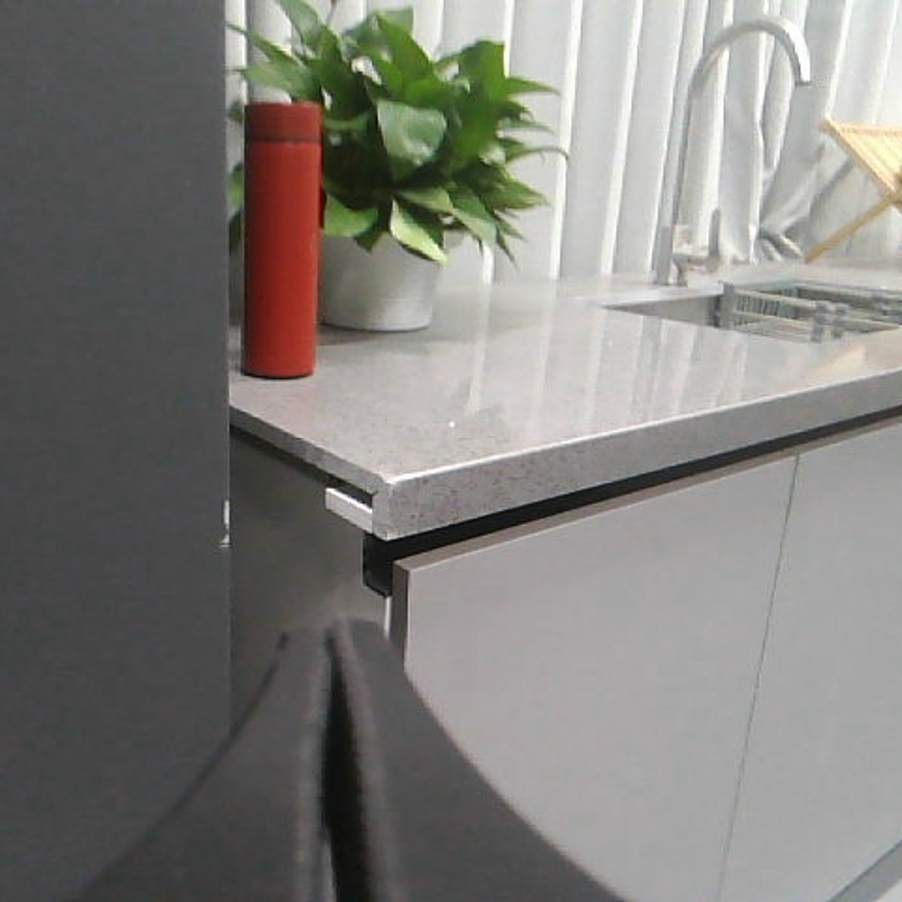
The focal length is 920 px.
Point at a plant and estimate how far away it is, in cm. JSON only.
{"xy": [421, 141], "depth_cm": 93.2}
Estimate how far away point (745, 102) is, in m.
1.749
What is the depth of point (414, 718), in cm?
8.8
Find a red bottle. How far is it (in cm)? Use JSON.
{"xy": [282, 132], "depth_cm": 76.1}
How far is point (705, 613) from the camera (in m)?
0.861
